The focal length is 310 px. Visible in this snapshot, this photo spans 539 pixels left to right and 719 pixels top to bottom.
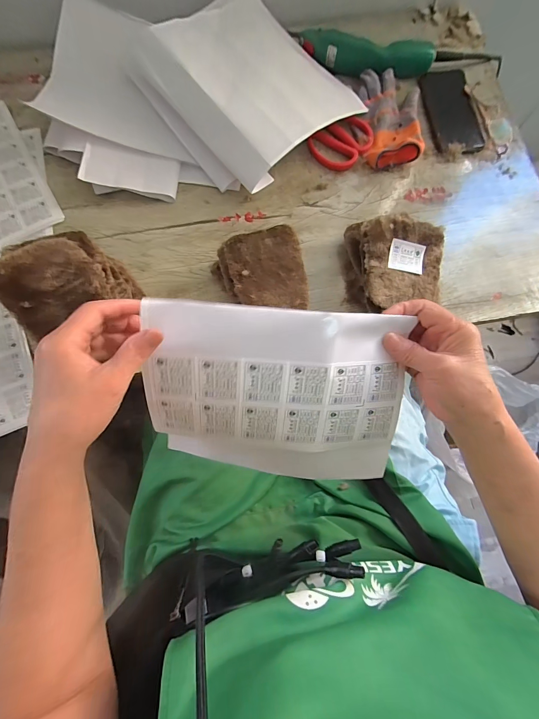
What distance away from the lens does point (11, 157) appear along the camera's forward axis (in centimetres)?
47.9

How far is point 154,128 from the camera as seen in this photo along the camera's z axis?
0.475m

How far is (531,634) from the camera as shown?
0.677 ft

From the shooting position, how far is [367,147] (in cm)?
49.3

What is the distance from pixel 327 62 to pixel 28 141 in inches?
20.20

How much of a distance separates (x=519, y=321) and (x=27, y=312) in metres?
1.282

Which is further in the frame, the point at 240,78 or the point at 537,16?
the point at 537,16

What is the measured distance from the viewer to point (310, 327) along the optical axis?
0.255m

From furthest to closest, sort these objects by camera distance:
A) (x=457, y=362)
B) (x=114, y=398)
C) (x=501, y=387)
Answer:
(x=501, y=387), (x=457, y=362), (x=114, y=398)

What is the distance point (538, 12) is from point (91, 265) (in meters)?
1.211

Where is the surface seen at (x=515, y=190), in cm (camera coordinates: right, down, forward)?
(39.3, -27.0, 48.9)

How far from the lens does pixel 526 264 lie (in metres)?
0.459

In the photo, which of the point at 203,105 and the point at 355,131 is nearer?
the point at 203,105

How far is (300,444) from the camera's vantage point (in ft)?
0.996

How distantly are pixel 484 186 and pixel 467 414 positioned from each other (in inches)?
17.43

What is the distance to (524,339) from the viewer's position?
1.003 metres

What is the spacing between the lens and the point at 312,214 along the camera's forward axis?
0.471 meters

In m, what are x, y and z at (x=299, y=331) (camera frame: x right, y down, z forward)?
(0.025, -0.024, 0.256)

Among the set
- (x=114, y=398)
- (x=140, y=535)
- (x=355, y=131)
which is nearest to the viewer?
(x=114, y=398)

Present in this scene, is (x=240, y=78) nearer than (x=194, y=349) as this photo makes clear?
No

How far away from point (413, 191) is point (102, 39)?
52.7 centimetres

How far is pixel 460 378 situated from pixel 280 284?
0.231 metres

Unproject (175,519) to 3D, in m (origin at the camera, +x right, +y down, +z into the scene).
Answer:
(-0.118, 0.202, 0.385)
